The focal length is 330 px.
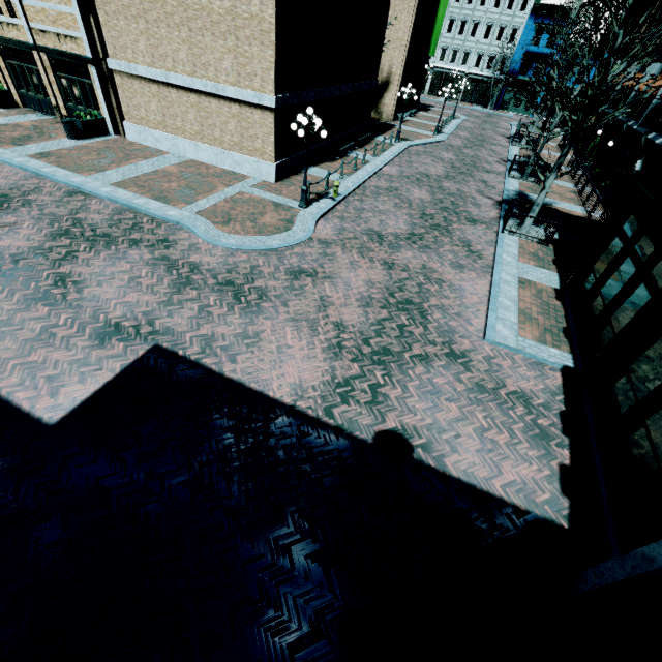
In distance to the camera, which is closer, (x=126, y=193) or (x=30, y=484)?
(x=30, y=484)

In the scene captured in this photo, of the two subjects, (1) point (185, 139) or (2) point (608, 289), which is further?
(1) point (185, 139)

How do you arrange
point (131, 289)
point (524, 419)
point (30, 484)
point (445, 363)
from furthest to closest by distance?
1. point (131, 289)
2. point (445, 363)
3. point (524, 419)
4. point (30, 484)

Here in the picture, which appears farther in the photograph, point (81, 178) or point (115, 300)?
point (81, 178)

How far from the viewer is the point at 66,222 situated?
1149 centimetres

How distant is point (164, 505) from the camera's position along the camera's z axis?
216 inches

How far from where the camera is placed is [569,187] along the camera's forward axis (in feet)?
72.9

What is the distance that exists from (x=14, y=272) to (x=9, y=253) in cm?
112

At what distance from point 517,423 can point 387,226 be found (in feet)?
32.3

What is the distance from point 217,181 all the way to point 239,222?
421 cm

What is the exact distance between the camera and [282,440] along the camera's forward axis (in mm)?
6582

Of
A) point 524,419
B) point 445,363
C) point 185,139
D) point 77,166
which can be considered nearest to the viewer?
point 524,419

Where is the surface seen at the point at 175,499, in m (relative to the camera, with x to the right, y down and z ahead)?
(-2.62, 2.83, 5.57)

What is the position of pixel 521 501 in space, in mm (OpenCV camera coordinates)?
(3617, 3225, 6273)

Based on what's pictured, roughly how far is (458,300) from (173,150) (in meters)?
16.6

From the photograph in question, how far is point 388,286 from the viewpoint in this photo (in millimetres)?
11070

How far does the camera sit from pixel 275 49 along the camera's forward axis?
1300 centimetres

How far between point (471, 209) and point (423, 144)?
12.7m

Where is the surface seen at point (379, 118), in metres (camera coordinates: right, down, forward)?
(4.58, -20.26, 31.55)

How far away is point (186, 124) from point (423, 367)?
16.7 metres

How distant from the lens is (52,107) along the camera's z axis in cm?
1947

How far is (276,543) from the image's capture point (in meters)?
5.28

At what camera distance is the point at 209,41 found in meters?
13.8
